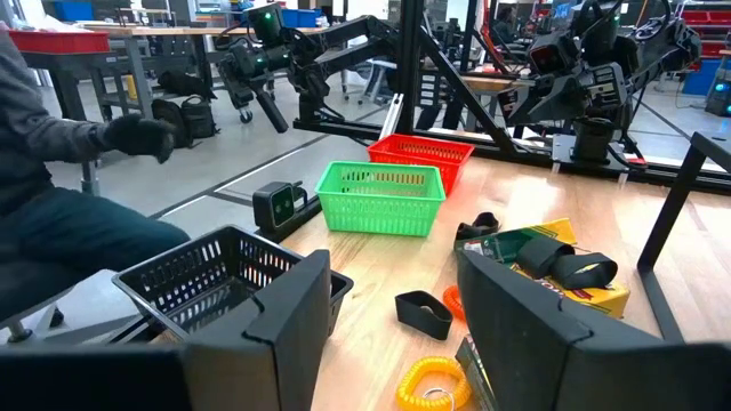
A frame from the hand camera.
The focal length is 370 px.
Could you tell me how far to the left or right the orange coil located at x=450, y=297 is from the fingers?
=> 7.3 cm to the right
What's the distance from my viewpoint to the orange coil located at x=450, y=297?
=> approximately 35.7 cm
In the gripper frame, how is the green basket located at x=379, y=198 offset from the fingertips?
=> 0.7 cm to the right, then 9.0 cm down, then 31.0 cm forward
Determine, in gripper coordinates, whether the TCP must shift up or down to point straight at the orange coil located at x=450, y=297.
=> down
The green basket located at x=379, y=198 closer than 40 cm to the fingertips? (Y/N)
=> Y
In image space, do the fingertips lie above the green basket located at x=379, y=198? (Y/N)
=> N
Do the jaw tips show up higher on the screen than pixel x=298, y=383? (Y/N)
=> Y
